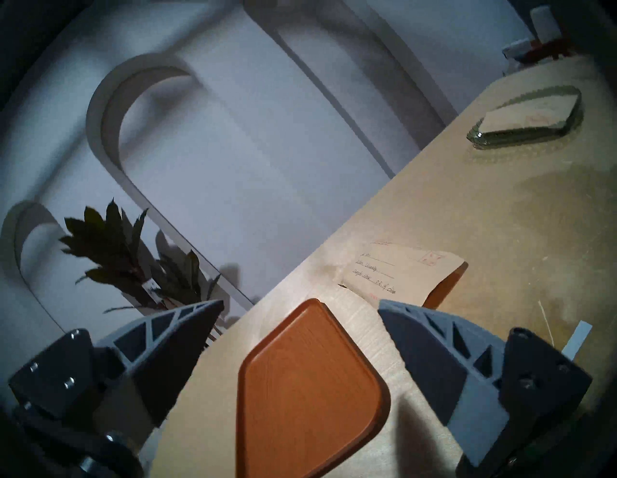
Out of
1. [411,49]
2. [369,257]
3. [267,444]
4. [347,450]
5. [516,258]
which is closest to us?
[347,450]

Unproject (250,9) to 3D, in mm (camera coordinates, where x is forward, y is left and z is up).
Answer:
(1461, 411, 1714)

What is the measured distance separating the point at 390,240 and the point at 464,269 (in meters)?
0.146

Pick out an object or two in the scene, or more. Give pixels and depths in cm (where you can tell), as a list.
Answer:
- tan envelope [400,270]: 25.2 cm
- green glass dish [500,137]
- empty orange-brown wooden tray [306,383]: 24.3 cm

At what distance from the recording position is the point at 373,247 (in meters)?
0.336

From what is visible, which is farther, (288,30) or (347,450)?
(288,30)

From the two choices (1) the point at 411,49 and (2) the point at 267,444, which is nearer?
(2) the point at 267,444

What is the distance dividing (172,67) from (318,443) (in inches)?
80.38

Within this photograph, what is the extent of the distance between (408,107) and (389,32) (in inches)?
23.76

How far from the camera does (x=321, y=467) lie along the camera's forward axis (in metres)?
0.149

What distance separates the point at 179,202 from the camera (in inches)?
59.95

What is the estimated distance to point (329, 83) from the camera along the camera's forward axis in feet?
5.358

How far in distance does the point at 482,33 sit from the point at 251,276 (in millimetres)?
2886

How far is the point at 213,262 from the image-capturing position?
5.285ft

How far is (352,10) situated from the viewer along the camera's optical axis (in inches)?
63.03

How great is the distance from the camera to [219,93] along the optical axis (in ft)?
4.345

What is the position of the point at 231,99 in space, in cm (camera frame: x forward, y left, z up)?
(134.4, 44.3, 83.8)

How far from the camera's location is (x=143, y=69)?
1331 millimetres
